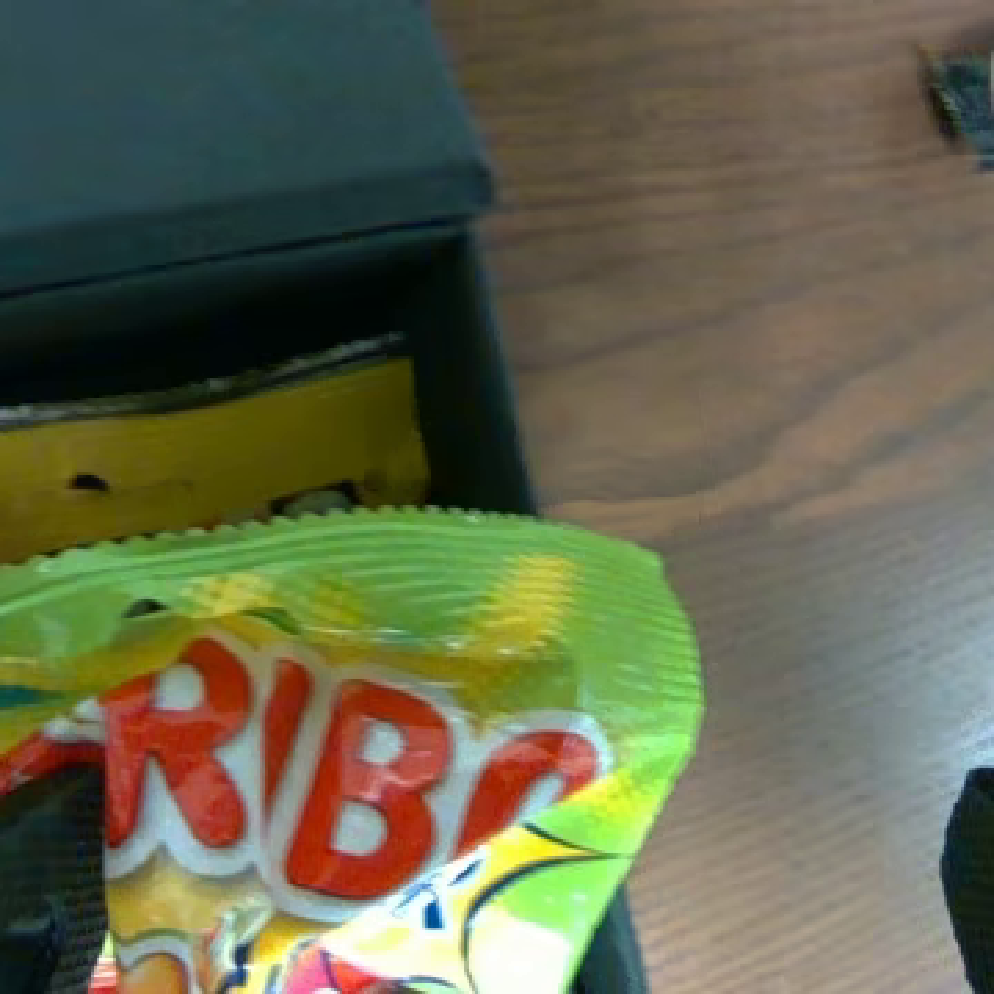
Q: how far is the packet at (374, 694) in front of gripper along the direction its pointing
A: About 0.009 m along the axis.
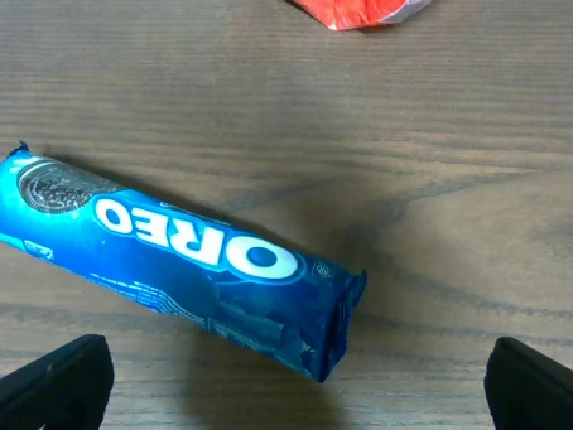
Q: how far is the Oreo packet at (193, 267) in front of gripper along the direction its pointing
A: About 0.065 m along the axis.
